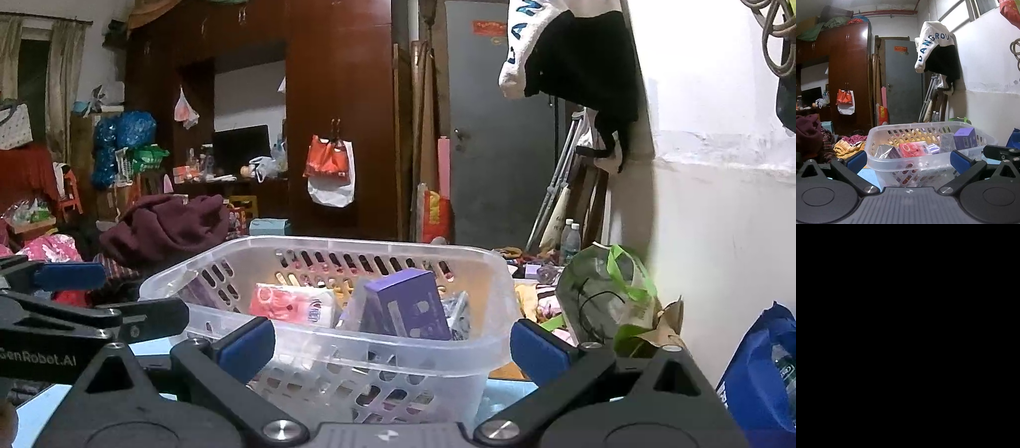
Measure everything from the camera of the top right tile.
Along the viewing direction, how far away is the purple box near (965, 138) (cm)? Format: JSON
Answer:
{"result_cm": 24}
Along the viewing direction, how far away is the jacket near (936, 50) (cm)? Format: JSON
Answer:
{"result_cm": 111}
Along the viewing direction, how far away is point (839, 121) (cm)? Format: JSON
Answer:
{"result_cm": 218}
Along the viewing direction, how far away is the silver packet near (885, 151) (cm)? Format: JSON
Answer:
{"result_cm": 21}
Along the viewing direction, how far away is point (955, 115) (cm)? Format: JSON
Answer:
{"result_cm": 143}
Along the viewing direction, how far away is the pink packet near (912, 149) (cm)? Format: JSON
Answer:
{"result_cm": 28}
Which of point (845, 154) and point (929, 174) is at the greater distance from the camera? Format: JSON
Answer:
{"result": "point (845, 154)"}
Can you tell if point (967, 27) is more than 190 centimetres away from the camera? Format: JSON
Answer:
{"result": false}
